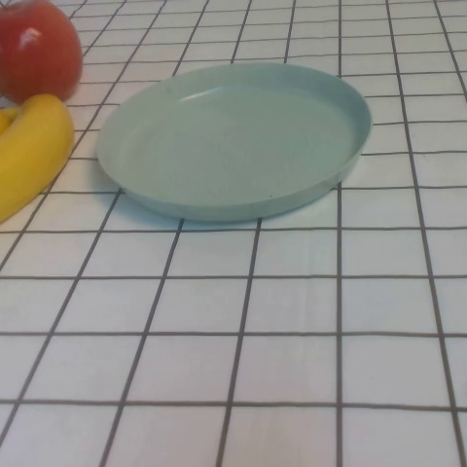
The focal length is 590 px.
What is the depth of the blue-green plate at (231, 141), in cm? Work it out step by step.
Real size ≈ 17.9 cm
Edge pixels: (97, 142), (364, 142)
Apparent size = 364 − 97 = 267 px
Depth = focal length × real size / apparent size = 590 × 17.9 / 267 = 39.6 cm
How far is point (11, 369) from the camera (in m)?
0.280
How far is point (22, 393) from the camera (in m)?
0.269
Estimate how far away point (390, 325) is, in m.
0.288
